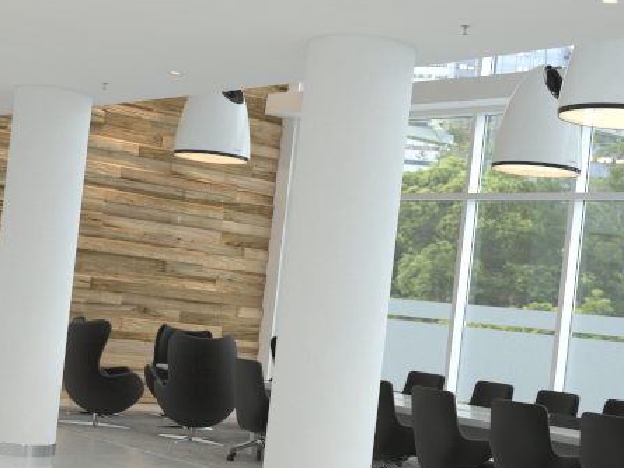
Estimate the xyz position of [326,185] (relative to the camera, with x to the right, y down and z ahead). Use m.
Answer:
(0.08, -0.28, 7.42)

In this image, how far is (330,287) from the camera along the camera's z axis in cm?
735

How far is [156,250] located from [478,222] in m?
4.36

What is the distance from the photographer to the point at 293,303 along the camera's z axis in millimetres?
7453

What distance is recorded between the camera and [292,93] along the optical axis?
1784 centimetres

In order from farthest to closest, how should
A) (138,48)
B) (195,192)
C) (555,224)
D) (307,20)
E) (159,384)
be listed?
(195,192) > (555,224) > (159,384) > (138,48) > (307,20)

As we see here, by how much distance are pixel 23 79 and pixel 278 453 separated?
4.35m

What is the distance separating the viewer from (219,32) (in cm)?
777

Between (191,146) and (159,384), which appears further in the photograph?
(191,146)

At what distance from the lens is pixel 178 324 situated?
1723 centimetres

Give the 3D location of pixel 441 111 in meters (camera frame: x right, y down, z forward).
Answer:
(1.66, -1.58, 16.42)

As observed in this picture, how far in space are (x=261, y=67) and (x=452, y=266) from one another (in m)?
7.89

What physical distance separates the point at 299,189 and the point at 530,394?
27.1 ft

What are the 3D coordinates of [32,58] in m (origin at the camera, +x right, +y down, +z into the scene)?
(-2.07, -1.30, 9.18)

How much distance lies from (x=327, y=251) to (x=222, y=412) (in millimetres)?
5587

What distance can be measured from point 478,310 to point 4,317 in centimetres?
724

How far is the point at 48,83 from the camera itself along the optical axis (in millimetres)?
10221

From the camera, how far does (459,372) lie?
15.9 metres

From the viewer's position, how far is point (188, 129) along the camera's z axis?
45.2ft

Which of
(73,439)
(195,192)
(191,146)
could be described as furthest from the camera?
(195,192)

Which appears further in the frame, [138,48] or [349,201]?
[138,48]

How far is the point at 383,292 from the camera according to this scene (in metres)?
7.50
